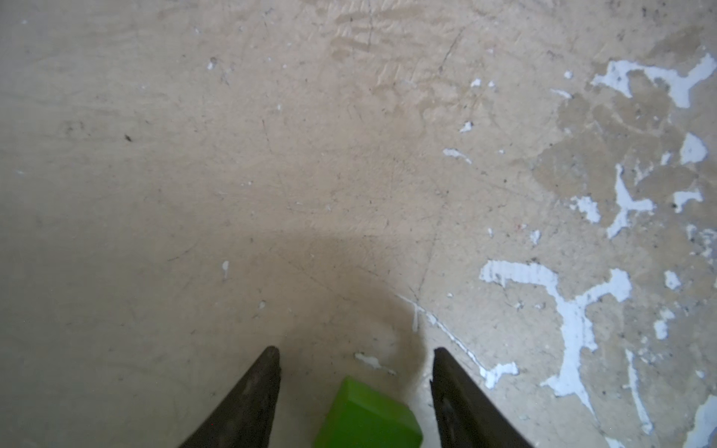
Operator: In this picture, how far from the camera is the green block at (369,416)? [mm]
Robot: 86
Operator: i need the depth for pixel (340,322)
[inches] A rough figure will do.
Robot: 4
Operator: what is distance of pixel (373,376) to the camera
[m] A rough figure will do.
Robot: 0.10
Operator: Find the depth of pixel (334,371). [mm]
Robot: 100
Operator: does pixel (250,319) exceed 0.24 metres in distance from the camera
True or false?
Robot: false
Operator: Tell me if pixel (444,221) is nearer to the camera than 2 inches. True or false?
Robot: false
